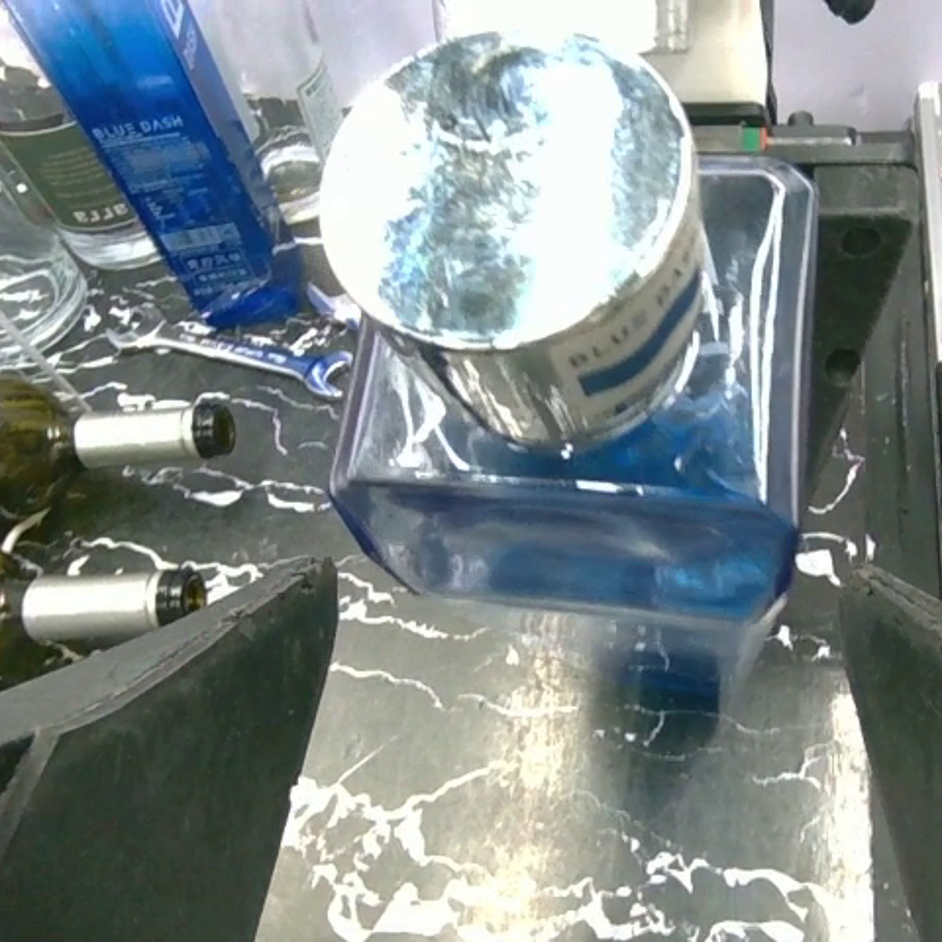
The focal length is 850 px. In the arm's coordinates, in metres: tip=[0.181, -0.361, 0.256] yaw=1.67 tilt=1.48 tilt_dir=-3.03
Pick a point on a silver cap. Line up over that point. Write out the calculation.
Silver cap: pixel (513, 191)
Where the gripper would land: (585, 580)
Gap right in the image ≈ -0.001 m
Gap up in the image ≈ -0.004 m
Image right, in the arm's axes = (cos(yaw), sin(yaw)) = (cos(1.67), sin(1.67)) = (-0.099, 0.995)
Image up, in the arm's axes = (-sin(yaw), cos(yaw)) = (-0.995, -0.099)
Move = gap right * image right + gap up * image up = -0.001 * (-0.099, 0.995) + (-0.004) * (-0.995, -0.099) = (0.004, -0.001) m
New position = tip + move = (0.181, -0.361) + (0.004, -0.001) = (0.185, -0.362) m
Distance to move = sqrt(0.004^2 + (-0.001)^2) = 0.004 m
Already lined up (within 0.02 m)? 0.004 < 0.02, so yes
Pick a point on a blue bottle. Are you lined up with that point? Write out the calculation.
Blue bottle: pixel (575, 269)
Where the gripper would land: (585, 580)
Gap right in the image ≈ 0.004 m
Gap up in the image ≈ -0.011 m (as if seen from straight overhead; perspective puts the point's pixel above the landing spot)
Image right, in the arm's axes = (cos(yaw), sin(yaw)) = (cos(1.67), sin(1.67)) = (-0.099, 0.995)
Image up, in the arm's axes = (-sin(yaw), cos(yaw)) = (-0.995, -0.099)
Move = gap right * image right + gap up * image up = 0.004 * (-0.099, 0.995) + (-0.011) * (-0.995, -0.099) = (0.011, 0.005) m
New position = tip + move = (0.181, -0.361) + (0.011, 0.005) = (0.192, -0.356) m
Distance to move = sqrt(0.011^2 + 0.005^2) = 0.012 m
Lined up (within 0.02 m)? 0.012 < 0.02, so yes
